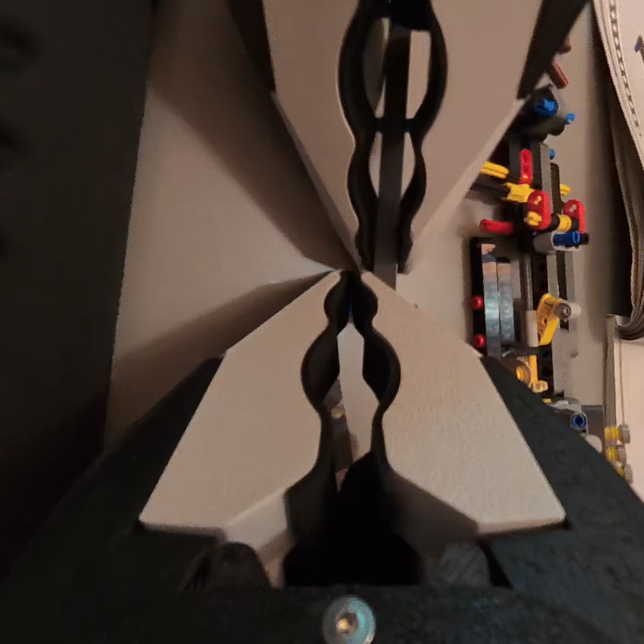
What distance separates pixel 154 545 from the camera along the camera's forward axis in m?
0.064

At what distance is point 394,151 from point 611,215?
0.160m

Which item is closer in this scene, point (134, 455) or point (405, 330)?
point (134, 455)

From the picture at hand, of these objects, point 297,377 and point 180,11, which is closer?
point 297,377

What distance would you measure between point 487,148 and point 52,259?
0.355ft

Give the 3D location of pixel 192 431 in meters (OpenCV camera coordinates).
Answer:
(-0.023, 0.020, 0.081)

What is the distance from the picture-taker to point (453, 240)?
17.9cm

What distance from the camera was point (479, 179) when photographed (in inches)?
7.28

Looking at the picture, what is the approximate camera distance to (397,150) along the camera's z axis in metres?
0.153

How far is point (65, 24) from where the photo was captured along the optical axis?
10.1 cm

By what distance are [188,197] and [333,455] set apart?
0.303ft

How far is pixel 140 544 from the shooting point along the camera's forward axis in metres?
0.064

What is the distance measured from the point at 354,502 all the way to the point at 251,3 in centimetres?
14.6

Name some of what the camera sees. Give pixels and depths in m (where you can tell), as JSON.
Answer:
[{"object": "partly built lego assembly", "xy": [536, 250]}, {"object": "beam", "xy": [391, 165], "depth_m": 0.152}]

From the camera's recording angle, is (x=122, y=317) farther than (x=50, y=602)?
Yes

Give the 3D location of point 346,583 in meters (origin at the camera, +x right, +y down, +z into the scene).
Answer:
(0.009, 0.087, 0.147)

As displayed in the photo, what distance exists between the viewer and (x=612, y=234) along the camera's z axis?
0.767ft

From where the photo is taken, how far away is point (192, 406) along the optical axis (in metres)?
0.086
